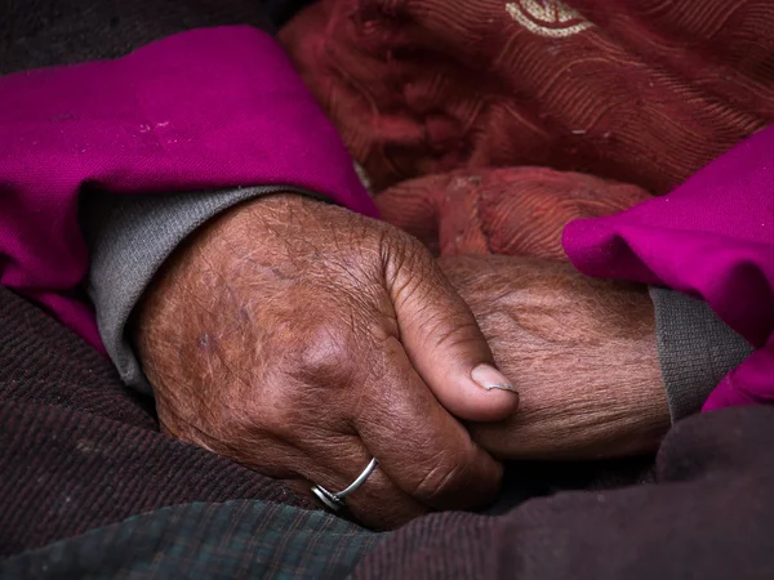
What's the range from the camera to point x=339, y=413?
379 mm

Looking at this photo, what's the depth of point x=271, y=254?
407 mm

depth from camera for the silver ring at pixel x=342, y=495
391 mm

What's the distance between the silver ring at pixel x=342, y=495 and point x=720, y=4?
206 mm

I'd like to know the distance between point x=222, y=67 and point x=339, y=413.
154 mm

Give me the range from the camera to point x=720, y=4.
421 mm

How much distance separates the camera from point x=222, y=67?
465 mm

